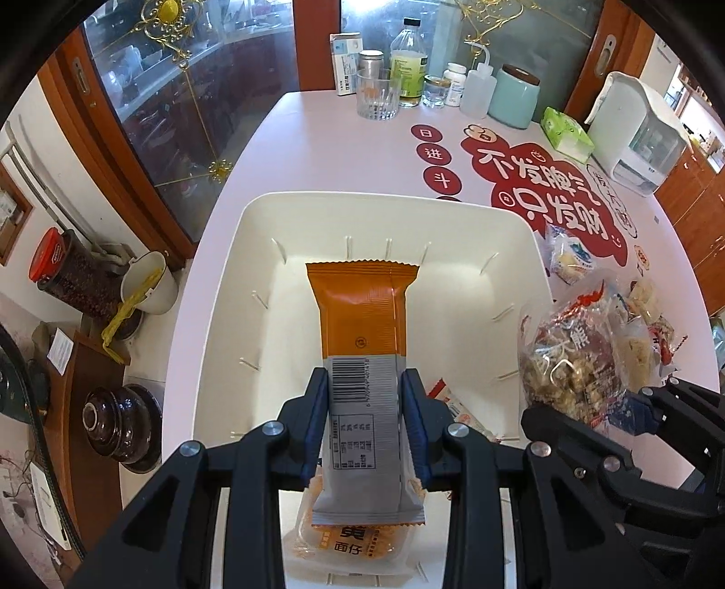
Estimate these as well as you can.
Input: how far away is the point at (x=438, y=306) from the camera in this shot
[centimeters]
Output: It's roughly 25.8 cm from the lens.
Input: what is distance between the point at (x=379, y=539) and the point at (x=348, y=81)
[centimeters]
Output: Straight line: 68.0 cm.
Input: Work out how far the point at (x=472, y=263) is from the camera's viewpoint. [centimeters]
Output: 26.6 cm or so.
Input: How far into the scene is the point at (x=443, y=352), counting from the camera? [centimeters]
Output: Looks like 24.0 cm.
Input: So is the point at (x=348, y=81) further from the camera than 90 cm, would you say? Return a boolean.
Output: false
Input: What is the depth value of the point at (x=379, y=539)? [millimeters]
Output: Roughly 140 mm.
